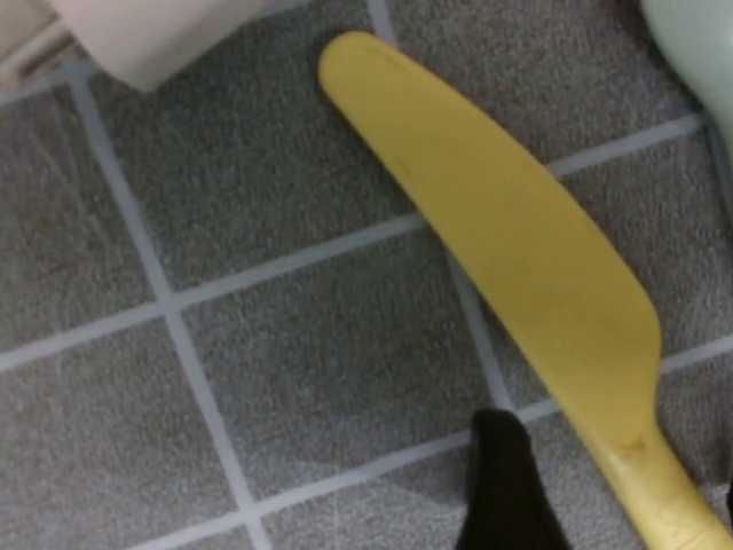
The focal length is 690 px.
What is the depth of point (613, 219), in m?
0.126
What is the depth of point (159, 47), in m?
0.094
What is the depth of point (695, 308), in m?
0.130
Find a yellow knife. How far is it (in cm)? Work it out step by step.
Location: (504, 246)
Edge pixels: (499, 318), (609, 240)
Size in pixels = √((609 − 499)² + (318 − 240)²) = 135 px
Physical size ≈ 2.3 cm
Distance = focal length × physical size / size in pixels = 690 × 2.3 / 135 = 11.8 cm
